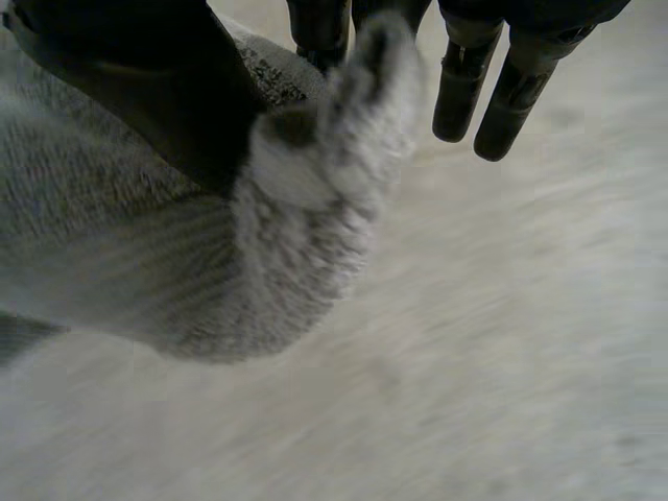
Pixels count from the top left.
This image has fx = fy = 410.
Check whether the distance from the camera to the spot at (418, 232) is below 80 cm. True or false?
true

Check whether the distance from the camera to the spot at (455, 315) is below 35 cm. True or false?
false

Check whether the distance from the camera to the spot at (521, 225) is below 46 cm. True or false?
false

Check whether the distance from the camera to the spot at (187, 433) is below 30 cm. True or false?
false

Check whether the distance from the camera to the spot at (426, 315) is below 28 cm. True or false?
false

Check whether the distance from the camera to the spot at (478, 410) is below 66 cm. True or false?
true

